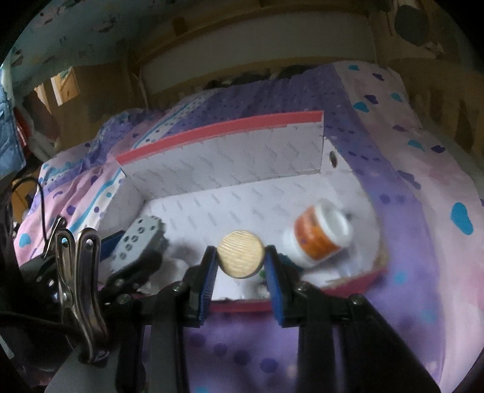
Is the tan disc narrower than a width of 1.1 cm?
no
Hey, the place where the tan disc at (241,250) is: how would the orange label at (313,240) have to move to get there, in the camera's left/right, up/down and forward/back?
left by 4.8 cm, then down by 0.4 cm, then back by 0.4 cm
